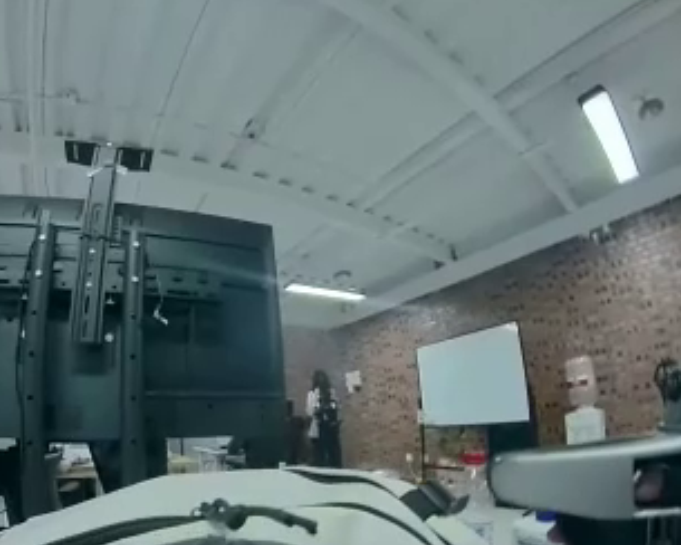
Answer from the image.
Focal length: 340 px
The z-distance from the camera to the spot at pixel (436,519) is 0.22 m.
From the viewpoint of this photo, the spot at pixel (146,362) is 0.71 m away.
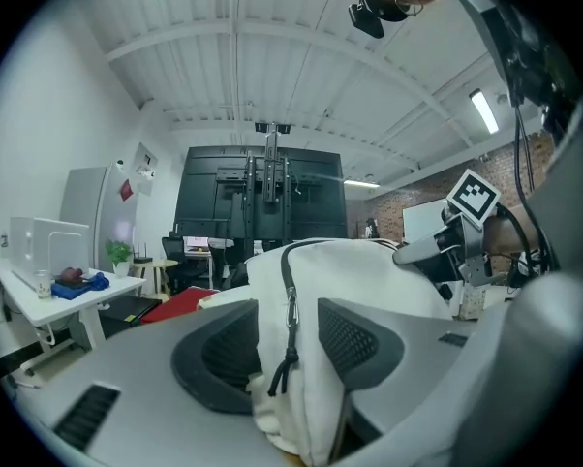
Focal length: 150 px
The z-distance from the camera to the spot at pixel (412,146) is 2.49 m.
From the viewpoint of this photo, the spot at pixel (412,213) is 2.99 m away.
